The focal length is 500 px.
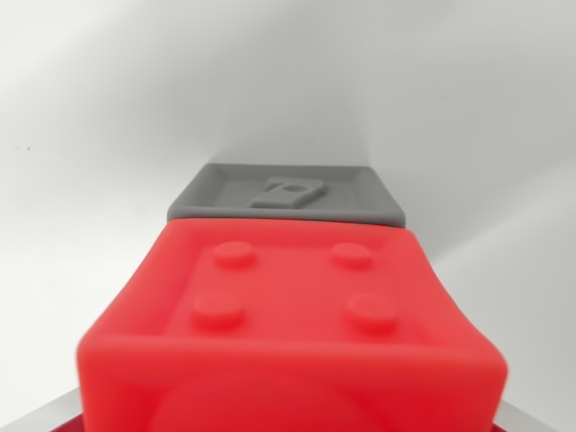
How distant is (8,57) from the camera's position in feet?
0.508

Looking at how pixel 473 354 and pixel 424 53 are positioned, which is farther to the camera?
pixel 424 53

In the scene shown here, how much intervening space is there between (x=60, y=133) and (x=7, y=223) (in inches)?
1.47

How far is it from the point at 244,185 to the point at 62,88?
6.5 centimetres

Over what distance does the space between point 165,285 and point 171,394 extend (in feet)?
0.059

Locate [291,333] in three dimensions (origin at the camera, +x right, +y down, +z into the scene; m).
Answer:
(0.001, 0.016, 0.070)

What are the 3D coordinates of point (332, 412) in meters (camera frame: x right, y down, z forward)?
(0.006, 0.027, 0.068)

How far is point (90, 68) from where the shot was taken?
155mm

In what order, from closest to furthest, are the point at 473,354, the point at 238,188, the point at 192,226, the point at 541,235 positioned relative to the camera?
the point at 473,354, the point at 192,226, the point at 238,188, the point at 541,235

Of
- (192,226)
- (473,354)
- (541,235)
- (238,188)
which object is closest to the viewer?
(473,354)

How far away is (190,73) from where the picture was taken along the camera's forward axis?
0.508 ft

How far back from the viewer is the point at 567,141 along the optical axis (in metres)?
0.158

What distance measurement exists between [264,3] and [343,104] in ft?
0.123

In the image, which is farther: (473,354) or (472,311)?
(472,311)

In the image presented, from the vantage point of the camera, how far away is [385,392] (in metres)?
0.067

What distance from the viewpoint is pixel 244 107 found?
0.157m

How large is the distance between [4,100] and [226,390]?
135 millimetres

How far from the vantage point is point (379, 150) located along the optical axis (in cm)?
16.0

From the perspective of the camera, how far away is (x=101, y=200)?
16.7 cm

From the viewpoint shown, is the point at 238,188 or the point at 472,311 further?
the point at 472,311

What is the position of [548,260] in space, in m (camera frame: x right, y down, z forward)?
(0.088, 0.015, 0.169)

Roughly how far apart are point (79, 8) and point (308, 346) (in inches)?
5.17

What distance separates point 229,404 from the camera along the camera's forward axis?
0.222 feet
